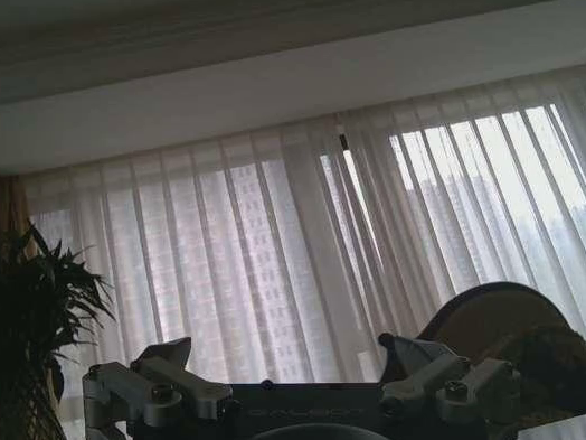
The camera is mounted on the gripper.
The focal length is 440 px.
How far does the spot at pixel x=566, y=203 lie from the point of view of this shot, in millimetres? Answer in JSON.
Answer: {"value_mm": 2794}
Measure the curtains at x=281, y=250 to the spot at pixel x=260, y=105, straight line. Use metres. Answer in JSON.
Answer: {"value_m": 0.819}
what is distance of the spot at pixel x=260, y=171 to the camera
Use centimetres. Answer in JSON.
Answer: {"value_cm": 271.0}
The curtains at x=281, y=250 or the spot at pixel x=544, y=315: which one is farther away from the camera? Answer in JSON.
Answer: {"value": "curtains at x=281, y=250"}
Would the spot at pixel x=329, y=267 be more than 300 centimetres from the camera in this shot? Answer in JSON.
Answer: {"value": false}
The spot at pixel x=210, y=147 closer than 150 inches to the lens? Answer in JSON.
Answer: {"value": true}
